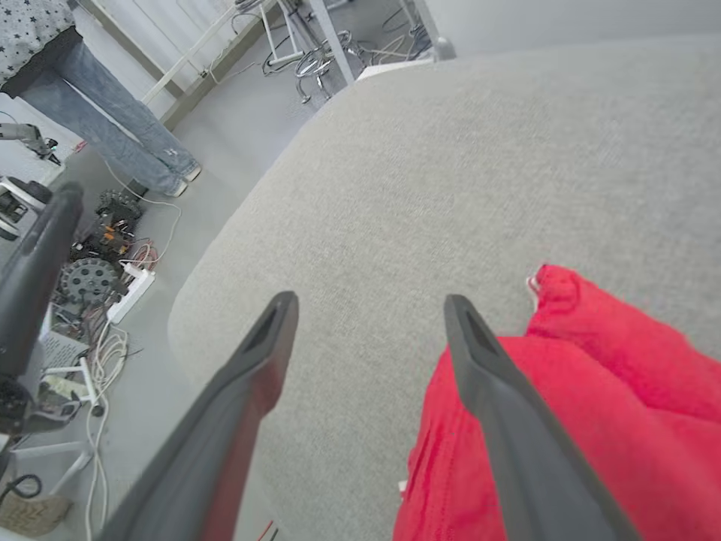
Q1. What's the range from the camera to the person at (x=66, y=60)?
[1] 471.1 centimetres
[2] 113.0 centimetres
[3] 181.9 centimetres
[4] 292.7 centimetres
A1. 3

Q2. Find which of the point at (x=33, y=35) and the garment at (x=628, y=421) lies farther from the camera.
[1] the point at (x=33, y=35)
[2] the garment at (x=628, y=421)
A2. 1

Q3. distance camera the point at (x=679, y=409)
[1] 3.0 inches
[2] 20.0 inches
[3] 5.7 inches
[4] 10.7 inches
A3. 3

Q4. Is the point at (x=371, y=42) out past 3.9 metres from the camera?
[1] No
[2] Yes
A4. 1

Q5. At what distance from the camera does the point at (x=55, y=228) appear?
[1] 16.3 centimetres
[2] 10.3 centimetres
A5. 1

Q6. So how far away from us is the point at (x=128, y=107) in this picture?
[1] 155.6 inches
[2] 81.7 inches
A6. 2

